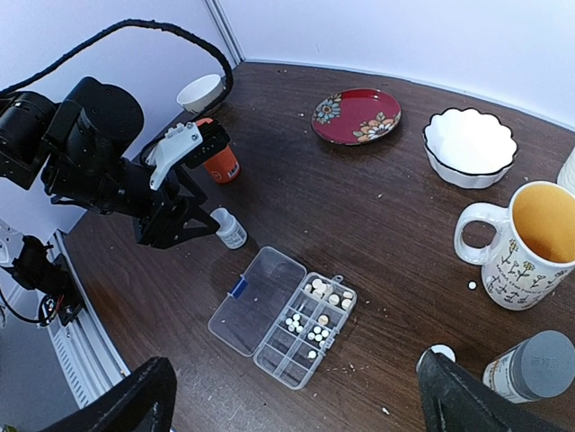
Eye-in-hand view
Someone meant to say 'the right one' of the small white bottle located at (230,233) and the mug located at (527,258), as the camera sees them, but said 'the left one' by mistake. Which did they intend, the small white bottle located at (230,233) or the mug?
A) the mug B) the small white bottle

A

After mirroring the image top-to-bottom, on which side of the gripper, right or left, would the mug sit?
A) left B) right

B

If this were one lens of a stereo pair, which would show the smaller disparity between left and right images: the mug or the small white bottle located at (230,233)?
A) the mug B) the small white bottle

B

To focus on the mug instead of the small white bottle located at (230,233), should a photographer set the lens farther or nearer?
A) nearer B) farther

A

